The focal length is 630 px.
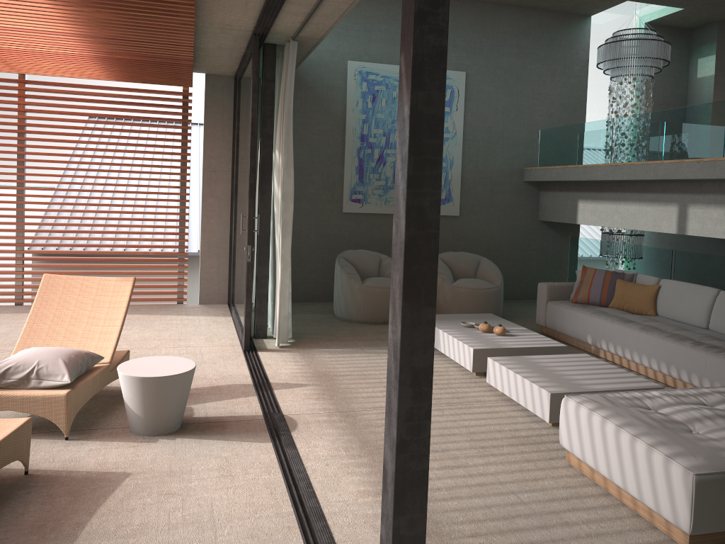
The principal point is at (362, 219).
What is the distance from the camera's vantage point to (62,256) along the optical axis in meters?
10.5

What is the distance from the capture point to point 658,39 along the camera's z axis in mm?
8894

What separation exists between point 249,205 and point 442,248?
155 inches

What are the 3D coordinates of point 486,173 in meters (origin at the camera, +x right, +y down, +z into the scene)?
(1.81, -0.66, 9.10)

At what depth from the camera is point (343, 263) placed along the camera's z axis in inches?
296

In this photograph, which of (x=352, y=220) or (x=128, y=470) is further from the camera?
(x=352, y=220)

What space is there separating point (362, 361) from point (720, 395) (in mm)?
2873

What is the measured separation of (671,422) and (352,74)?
20.6 feet

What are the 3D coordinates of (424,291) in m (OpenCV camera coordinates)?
(0.20, 0.24, 2.05)

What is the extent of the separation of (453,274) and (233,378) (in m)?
3.68

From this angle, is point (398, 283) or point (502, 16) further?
point (502, 16)

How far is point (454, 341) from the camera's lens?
5578mm

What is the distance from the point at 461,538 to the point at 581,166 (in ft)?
19.6

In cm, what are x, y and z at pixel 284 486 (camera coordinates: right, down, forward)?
(-40, 138, 325)

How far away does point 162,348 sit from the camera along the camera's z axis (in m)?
5.86

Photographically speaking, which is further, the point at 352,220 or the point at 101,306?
the point at 352,220

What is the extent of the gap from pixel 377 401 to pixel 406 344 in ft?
8.80

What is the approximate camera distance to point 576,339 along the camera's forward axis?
6.43 m

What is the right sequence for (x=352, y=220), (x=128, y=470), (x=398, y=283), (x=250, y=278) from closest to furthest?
(x=398, y=283)
(x=128, y=470)
(x=250, y=278)
(x=352, y=220)

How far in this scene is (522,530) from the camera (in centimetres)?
286

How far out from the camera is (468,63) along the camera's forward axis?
8939mm

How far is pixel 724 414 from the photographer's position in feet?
11.0

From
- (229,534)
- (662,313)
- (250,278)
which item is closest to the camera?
(229,534)
